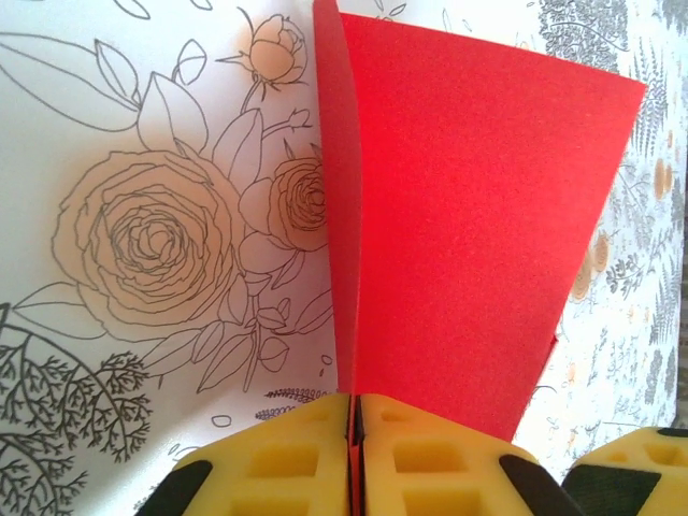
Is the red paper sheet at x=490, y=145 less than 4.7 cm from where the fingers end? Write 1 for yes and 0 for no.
0
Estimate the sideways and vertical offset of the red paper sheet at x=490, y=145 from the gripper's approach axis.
3.6 cm to the right / 5.0 cm up
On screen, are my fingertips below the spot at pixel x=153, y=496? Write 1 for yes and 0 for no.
0
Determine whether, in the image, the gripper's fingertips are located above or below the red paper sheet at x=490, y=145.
below
